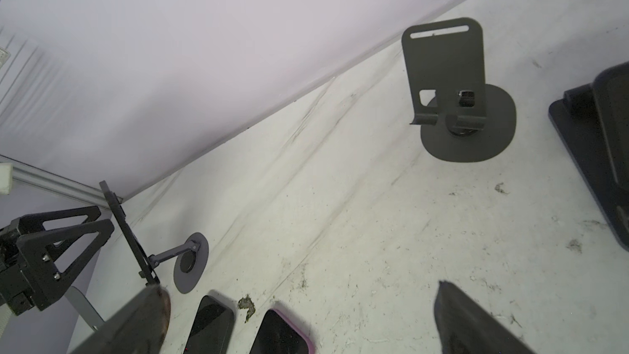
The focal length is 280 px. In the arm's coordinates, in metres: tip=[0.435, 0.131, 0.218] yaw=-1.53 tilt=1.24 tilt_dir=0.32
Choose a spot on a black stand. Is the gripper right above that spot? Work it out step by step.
Black stand: pixel (466, 120)
Going straight down, the gripper lands at: (456, 339)
Offset right in the image ≈ 0.069 m
Offset up in the image ≈ 0.135 m
Image right, in the arm's axes = (cos(yaw), sin(yaw)) = (cos(-1.53), sin(-1.53)) = (0.041, -0.999)
Image up, in the arm's axes = (-sin(yaw), cos(yaw)) = (0.999, 0.041)
Move = offset right × image right + offset up × image up = 0.069 × (0.041, -0.999) + 0.135 × (0.999, 0.041) = (0.138, -0.063) m
Target = tip + move = (0.435, 0.131) + (0.138, -0.063) = (0.573, 0.068) m
Distance to move = √(0.138² + (-0.063)²) = 0.152 m
Lined up (within 0.02 m)? 0.152 ≥ 0.02, so no
